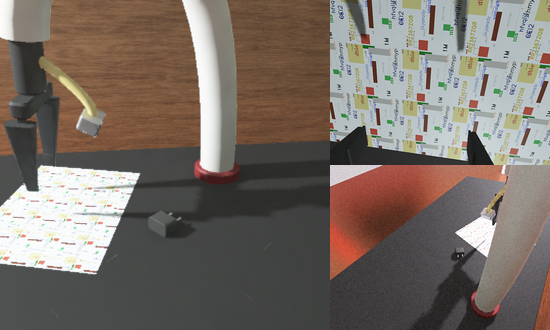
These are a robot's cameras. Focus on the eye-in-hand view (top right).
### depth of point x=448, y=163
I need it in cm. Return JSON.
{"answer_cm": 21}

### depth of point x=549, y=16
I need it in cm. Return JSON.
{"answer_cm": 13}

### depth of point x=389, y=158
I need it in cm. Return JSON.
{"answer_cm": 22}

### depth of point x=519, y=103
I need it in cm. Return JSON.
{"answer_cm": 17}

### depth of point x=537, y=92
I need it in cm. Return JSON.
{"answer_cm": 16}

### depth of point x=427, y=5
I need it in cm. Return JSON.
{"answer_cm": 14}

